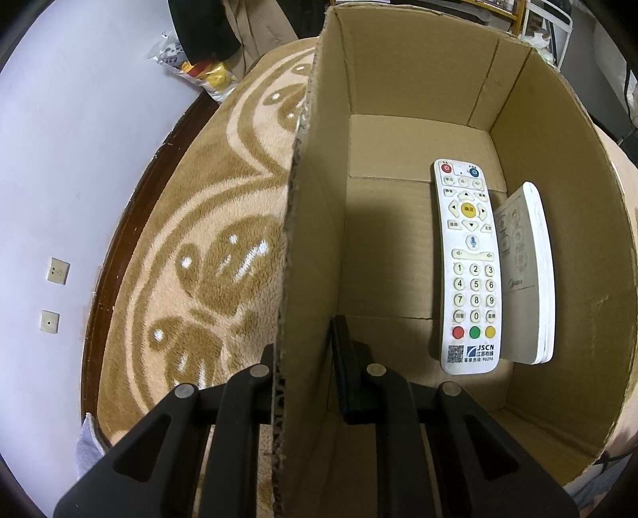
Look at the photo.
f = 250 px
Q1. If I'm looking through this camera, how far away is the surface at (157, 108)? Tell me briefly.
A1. Roughly 0.699 m from the viewpoint.

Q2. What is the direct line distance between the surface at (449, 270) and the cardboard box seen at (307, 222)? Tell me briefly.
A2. Roughly 0.105 m.

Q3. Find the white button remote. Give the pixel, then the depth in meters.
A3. (469, 267), 0.130 m

